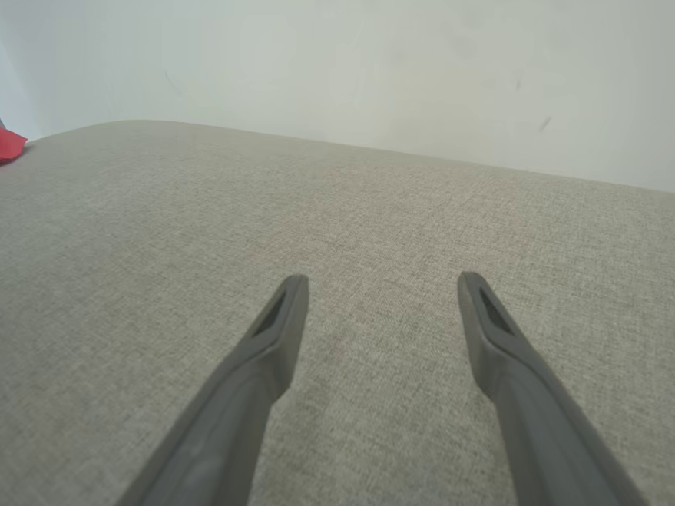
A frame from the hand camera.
### From where the camera stands, is the white wall near x=441, y=46 or the spot at pixel x=400, y=121 closer? Use a full sentence.
Of the white wall near x=441, y=46 and the spot at pixel x=400, y=121, the camera is closer to the white wall near x=441, y=46.

### the spot at pixel x=319, y=431 vs the spot at pixel x=128, y=181, which is further away
Use a full sentence.
Looking at the spot at pixel x=319, y=431 and the spot at pixel x=128, y=181, the one further back is the spot at pixel x=128, y=181.

### Is it the case that the spot at pixel x=508, y=270 is closer to the camera than the spot at pixel x=263, y=494? Answer yes or no.
No.

### the depth at the spot at pixel x=424, y=275? Roughly is fine. Use a full sentence.
From where the picture was taken, the spot at pixel x=424, y=275 is about 6 inches away.

### How much is the distance from the spot at pixel x=319, y=431 to the white wall near x=441, y=46? Roughly is fine. Use a full sentence.
The white wall near x=441, y=46 lies at a distance from the spot at pixel x=319, y=431 of about 16 inches.

### Checking: how far is the spot at pixel x=205, y=316 from my camera right now? Roughly is fine. Use a full sentence.
As far as I can tell, the spot at pixel x=205, y=316 is 6 inches from the camera.

### Give the 3D distance separating the spot at pixel x=400, y=121 and the spot at pixel x=128, y=181. Roughly is fine. Use a full sentence.
distance from the spot at pixel x=400, y=121 to the spot at pixel x=128, y=181 is roughly 12 inches

